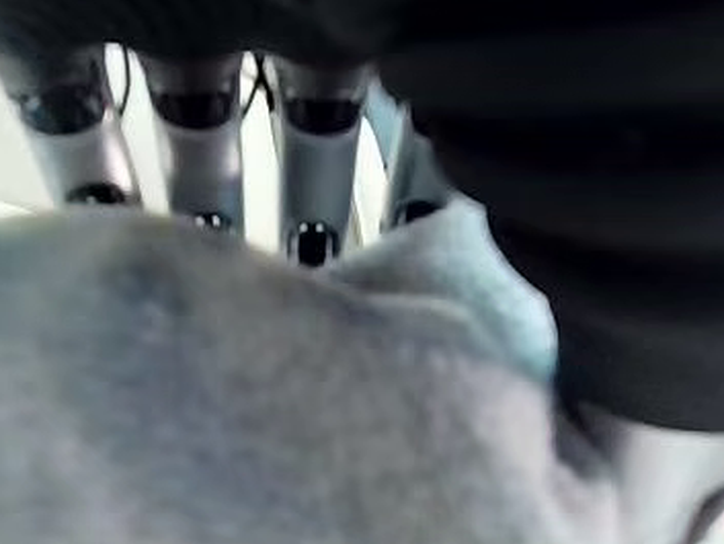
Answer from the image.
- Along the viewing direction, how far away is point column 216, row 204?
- about 0.160 m
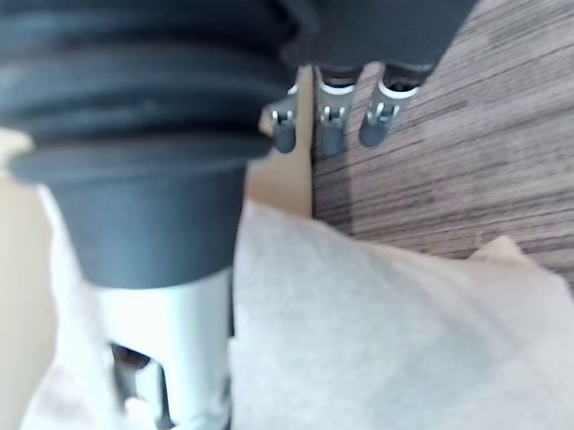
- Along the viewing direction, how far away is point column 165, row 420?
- about 0.074 m
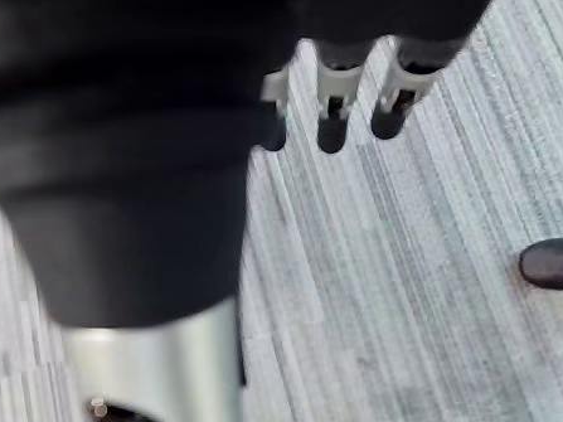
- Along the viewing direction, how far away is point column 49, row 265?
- about 0.130 m
